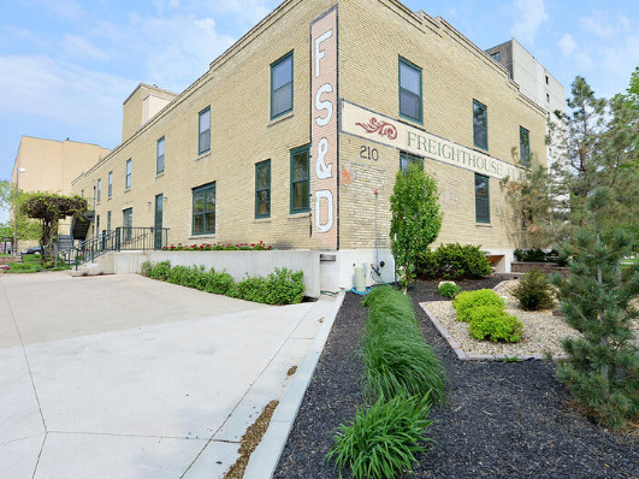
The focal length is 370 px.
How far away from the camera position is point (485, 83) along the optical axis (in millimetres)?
14307

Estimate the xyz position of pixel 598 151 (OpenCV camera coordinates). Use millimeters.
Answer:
(9087, -2881, 11081)

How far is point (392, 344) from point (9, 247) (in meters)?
77.0

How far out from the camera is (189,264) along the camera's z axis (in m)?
13.6

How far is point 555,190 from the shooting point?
12.2 m

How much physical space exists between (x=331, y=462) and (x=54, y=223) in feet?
83.5

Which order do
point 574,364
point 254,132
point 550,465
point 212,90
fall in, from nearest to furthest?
point 550,465 < point 574,364 < point 254,132 < point 212,90

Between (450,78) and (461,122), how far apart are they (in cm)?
157

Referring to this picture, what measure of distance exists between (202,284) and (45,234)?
1669 centimetres

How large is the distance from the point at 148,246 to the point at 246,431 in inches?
706

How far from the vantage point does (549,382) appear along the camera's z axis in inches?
129

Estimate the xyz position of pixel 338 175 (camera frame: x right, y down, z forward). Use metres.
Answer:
(0.52, -1.62, 9.13)

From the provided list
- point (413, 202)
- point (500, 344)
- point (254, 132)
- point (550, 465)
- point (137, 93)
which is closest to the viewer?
point (550, 465)

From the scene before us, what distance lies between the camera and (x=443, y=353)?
436 cm

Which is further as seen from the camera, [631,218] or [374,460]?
[631,218]

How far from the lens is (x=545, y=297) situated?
600 centimetres

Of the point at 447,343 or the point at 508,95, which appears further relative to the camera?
the point at 508,95

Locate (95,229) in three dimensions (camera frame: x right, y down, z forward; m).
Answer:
(-16.41, -0.83, 28.91)

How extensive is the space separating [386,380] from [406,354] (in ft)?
1.15

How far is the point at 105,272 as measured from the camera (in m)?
17.8

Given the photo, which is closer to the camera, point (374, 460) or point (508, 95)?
point (374, 460)

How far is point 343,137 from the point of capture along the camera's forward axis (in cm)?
921

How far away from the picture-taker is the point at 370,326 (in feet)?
15.1
